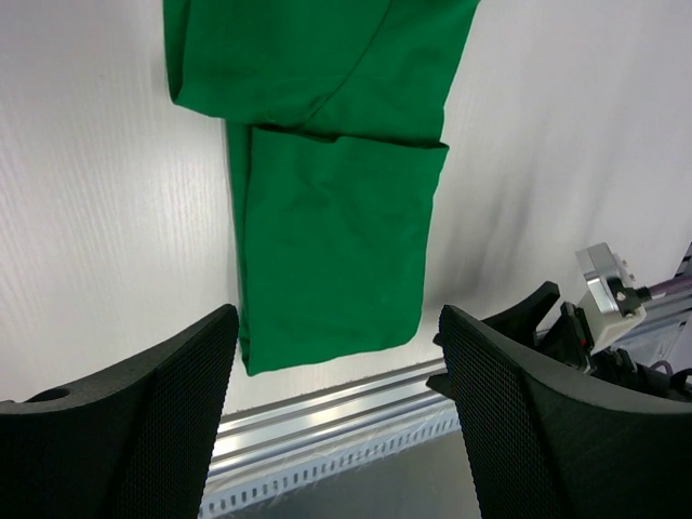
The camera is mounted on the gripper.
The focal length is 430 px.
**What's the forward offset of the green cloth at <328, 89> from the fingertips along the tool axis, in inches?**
6.7 inches.

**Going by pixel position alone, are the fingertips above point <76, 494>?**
Yes.

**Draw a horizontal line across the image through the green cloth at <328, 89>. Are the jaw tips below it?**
Yes.

